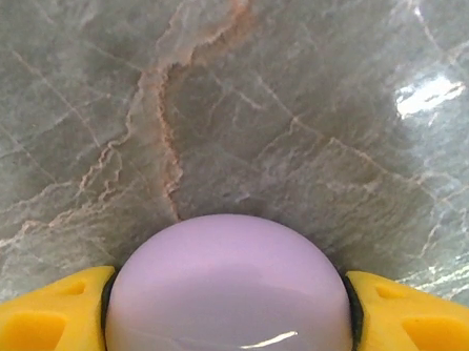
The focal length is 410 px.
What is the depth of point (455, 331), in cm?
6.9
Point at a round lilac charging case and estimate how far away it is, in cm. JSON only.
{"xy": [227, 304], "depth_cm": 7.4}
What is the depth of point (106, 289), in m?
0.08
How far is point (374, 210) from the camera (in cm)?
8.5
